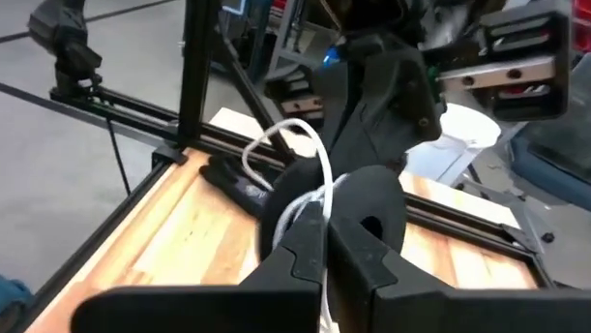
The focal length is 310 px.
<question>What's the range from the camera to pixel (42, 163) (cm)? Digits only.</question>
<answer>141.7</answer>
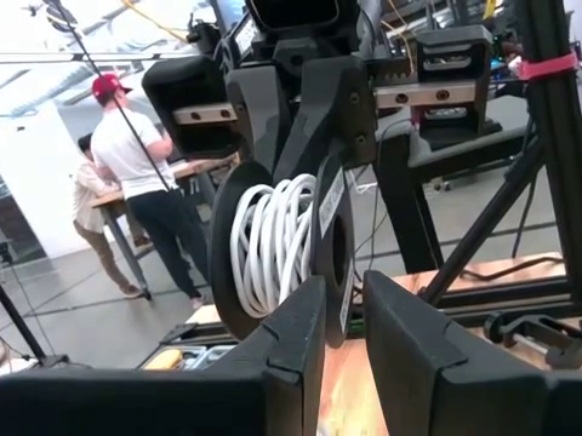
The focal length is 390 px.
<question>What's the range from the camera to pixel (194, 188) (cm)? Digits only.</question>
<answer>294.8</answer>
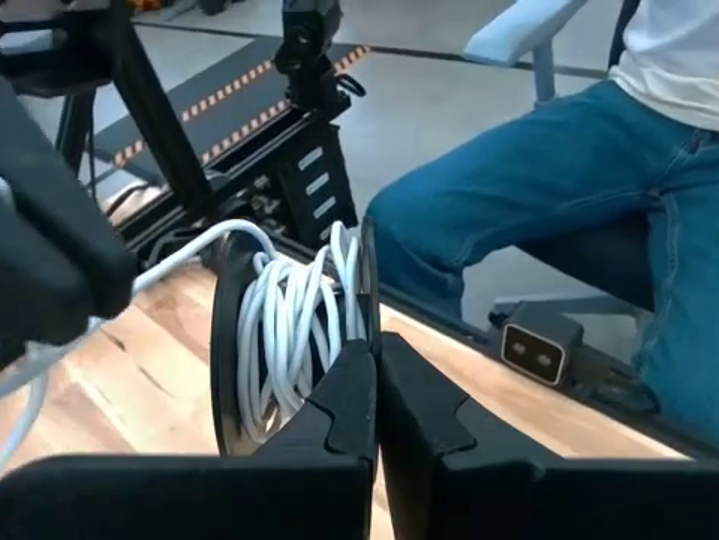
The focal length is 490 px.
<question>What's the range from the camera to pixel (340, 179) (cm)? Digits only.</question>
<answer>75.1</answer>
